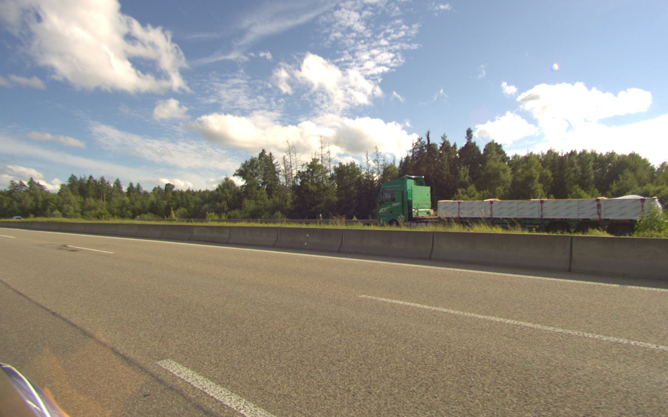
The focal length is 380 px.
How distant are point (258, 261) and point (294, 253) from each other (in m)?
2.18

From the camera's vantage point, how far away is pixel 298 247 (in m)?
14.6

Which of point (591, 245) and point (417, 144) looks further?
point (417, 144)

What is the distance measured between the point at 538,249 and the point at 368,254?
505cm

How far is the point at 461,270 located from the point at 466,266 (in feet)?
2.24

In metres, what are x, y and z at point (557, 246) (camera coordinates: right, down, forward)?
(5.27, 0.87, 8.90)

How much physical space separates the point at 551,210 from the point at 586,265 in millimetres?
11948

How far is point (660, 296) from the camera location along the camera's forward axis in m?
6.17

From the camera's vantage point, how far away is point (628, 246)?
26.3 feet

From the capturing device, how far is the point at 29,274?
31.4 feet

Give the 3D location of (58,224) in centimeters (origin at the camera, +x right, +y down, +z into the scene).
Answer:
(-2680, 148, 3718)

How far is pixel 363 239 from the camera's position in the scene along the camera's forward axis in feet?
41.8

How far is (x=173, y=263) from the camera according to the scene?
1135 centimetres

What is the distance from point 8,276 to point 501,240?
12304 millimetres

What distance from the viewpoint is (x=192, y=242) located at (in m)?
19.4

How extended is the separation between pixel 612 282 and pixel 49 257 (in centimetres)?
1701

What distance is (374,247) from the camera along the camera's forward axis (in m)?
12.4

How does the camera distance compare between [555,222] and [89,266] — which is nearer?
[89,266]

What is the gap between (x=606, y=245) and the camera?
8318 millimetres

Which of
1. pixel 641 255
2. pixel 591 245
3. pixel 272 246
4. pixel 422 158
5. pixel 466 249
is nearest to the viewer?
pixel 641 255

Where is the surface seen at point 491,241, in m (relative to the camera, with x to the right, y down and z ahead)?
(4.13, 0.83, 9.92)

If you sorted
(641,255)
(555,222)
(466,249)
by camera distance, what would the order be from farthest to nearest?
(555,222) → (466,249) → (641,255)

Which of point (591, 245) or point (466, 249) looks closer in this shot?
point (591, 245)
